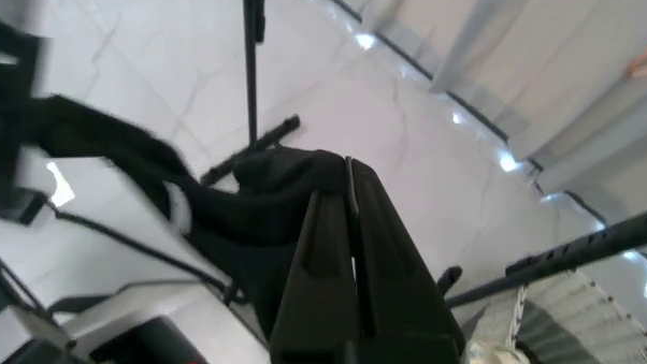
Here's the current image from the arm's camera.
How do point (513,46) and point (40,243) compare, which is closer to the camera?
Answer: Point (40,243).
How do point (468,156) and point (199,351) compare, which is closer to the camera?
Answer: Point (199,351).
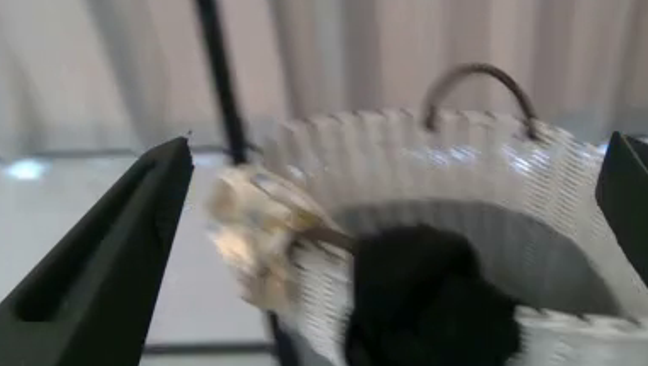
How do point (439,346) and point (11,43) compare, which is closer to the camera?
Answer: Point (439,346).
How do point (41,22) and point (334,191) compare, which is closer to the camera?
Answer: Point (334,191).
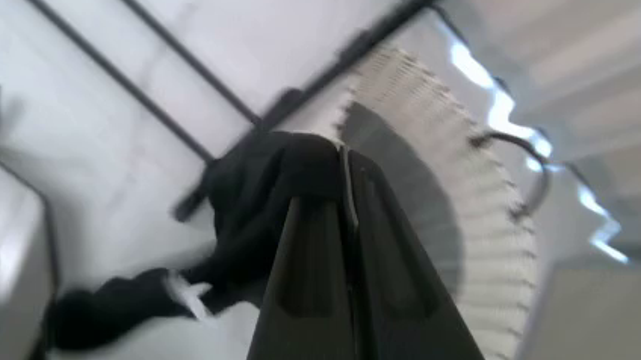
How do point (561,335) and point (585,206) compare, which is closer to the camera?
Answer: Point (561,335).
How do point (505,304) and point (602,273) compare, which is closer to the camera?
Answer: Point (505,304).
